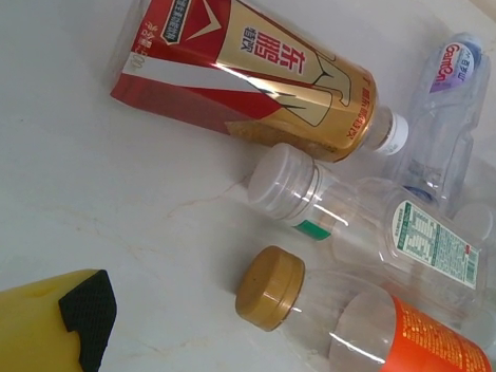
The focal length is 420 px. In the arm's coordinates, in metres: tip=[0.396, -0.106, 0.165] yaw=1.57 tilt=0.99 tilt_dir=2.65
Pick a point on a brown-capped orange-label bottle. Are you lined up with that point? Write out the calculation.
Brown-capped orange-label bottle: pixel (396, 346)
Spot straight below the gripper: (144, 296)
Error right in the image ≈ 0.113 m
Error up in the image ≈ -0.025 m
Image right, in the arm's axes = (cos(yaw), sin(yaw)) = (cos(1.57), sin(1.57)) = (0.001, 1.000)
Image up, in the arm's axes = (-sin(yaw), cos(yaw)) = (-1.000, 0.001)
Move = error right × image right + error up × image up = 0.113 × (0.001, 1.000) + (-0.025) × (-1.000, 0.001) = (0.025, 0.113) m
Target = tip + move = (0.396, -0.106) + (0.025, 0.113) = (0.421, 0.007) m
Length of the move = √(0.025² + 0.113²) = 0.116 m
Lined up (within 0.02 m)? 0.116 ≥ 0.02, so no
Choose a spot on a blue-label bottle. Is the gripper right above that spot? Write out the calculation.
Blue-label bottle: pixel (453, 105)
Spot straight below the gripper: (144, 296)
Error right in the image ≈ 0.195 m
Error up in the image ≈ 0.135 m
Image right, in the arm's axes = (cos(yaw), sin(yaw)) = (cos(1.57), sin(1.57)) = (0.001, 1.000)
Image up, in the arm's axes = (-sin(yaw), cos(yaw)) = (-1.000, 0.001)
Move = error right × image right + error up × image up = 0.195 × (0.001, 1.000) + 0.135 × (-1.000, 0.001) = (-0.135, 0.195) m
Target = tip + move = (0.396, -0.106) + (-0.135, 0.195) = (0.261, 0.089) m
Length of the move = √((-0.135)² + 0.195²) = 0.237 m
Lined up (within 0.02 m)? 0.237 ≥ 0.02, so no
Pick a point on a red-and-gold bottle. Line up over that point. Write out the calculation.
Red-and-gold bottle: pixel (247, 77)
Spot straight below the gripper: (144, 296)
Error right in the image ≈ 0.018 m
Error up in the image ≈ 0.098 m
Image right, in the arm's axes = (cos(yaw), sin(yaw)) = (cos(1.57), sin(1.57)) = (0.001, 1.000)
Image up, in the arm's axes = (-sin(yaw), cos(yaw)) = (-1.000, 0.001)
Move = error right × image right + error up × image up = 0.018 × (0.001, 1.000) + 0.098 × (-1.000, 0.001) = (-0.098, 0.018) m
Target = tip + move = (0.396, -0.106) + (-0.098, 0.018) = (0.298, -0.088) m
Length of the move = √((-0.098)² + 0.018²) = 0.100 m
Already lined up (within 0.02 m)? 0.100 ≥ 0.02, so no
